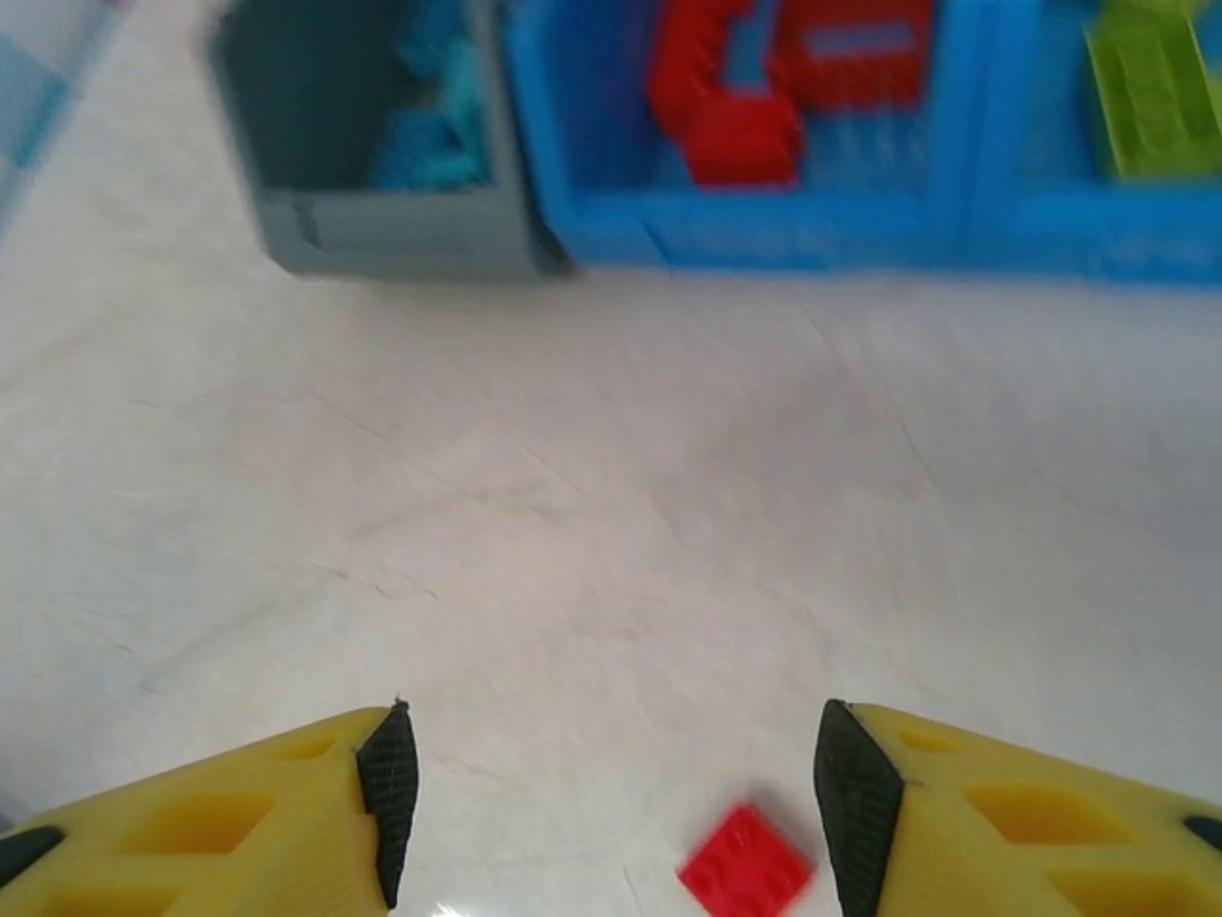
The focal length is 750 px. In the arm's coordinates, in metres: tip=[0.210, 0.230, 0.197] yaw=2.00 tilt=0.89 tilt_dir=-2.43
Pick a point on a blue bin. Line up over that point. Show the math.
Blue bin: at (881, 195)
Going straight down, the gripper lands at: (794, 757)
Error right in the image ~ 0.054 m
Error up in the image ~ 0.173 m
Image right, in the arm's axes = (cos(yaw), sin(yaw)) = (cos(2.00), sin(2.00)) = (-0.416, 0.909)
Image up, in the arm's axes = (-sin(yaw), cos(yaw)) = (-0.909, -0.416)
Move = error right * image right + error up * image up = 0.054 * (-0.416, 0.909) + 0.173 * (-0.909, -0.416) = (-0.180, -0.023) m
Goal = tip + move = (0.210, 0.230) + (-0.180, -0.023) = (0.030, 0.207) m
Distance to move = sqrt((-0.180)**2 + (-0.023)**2) = 0.181 m
Lined up before moving (within 0.02 m)? 0.181 >= 0.02, so no
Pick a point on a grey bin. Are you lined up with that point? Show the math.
Grey bin: at (312, 77)
Going straight down, the gripper lands at: (794, 757)
Error right in the image ~ -0.186 m
Error up in the image ~ 0.305 m
Image right, in the arm's axes = (cos(yaw), sin(yaw)) = (cos(2.00), sin(2.00)) = (-0.416, 0.909)
Image up, in the arm's axes = (-sin(yaw), cos(yaw)) = (-0.909, -0.416)
Move = error right * image right + error up * image up = -0.186 * (-0.416, 0.909) + 0.305 * (-0.909, -0.416) = (-0.200, -0.296) m
Goal = tip + move = (0.210, 0.230) + (-0.200, -0.296) = (0.010, -0.066) m
Distance to move = sqrt((-0.200)**2 + (-0.296)**2) = 0.357 m
Lined up (within 0.02 m)? 0.357 >= 0.02, so no
